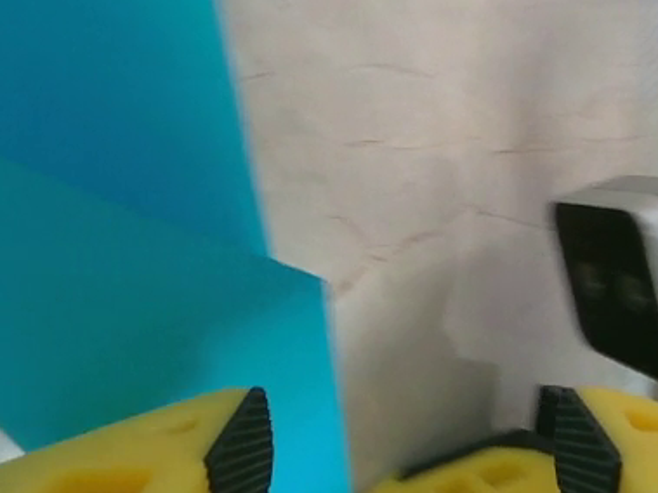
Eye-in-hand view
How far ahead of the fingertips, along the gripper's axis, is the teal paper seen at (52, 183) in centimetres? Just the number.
1.9
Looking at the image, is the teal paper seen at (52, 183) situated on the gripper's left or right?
left
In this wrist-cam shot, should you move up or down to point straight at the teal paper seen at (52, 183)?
up
